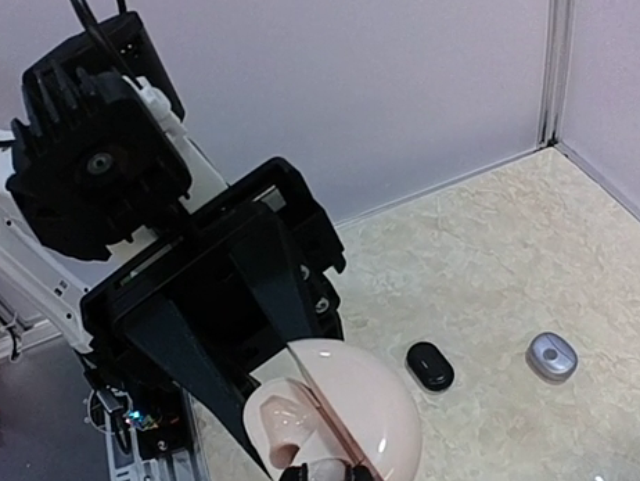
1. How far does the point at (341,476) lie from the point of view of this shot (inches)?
The camera is 3.7 in from the point at (341,476).
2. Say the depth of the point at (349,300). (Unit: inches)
Its depth is about 24.8 in.
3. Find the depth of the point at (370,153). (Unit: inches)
It's roughly 28.6 in from the lens.
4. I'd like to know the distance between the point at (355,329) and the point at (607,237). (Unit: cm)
I'd say 40.1 cm.
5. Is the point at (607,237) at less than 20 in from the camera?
no
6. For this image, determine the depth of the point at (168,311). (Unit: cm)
14.9 cm from the camera.
